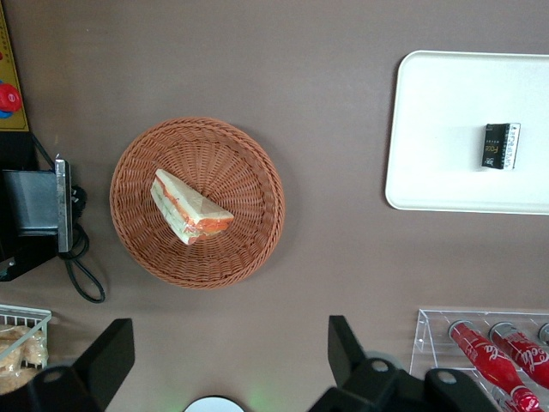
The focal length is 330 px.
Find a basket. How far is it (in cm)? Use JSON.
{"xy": [248, 163], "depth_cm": 57.2}
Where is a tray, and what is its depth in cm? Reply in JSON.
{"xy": [429, 130], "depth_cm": 57.2}
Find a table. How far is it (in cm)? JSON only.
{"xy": [327, 130], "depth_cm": 57.6}
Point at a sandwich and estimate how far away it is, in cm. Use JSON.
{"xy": [189, 208], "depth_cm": 49.5}
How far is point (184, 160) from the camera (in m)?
0.576
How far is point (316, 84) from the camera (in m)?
0.559
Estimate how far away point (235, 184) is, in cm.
58.5
